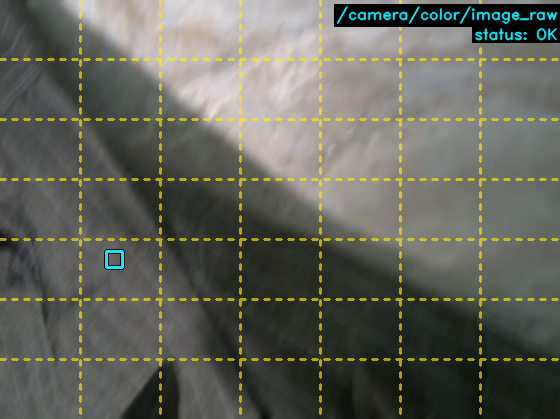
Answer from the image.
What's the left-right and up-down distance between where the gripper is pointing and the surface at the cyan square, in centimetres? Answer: 5.2 to the left, 1.5 up
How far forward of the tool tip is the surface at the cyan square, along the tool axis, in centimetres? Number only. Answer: 3.4
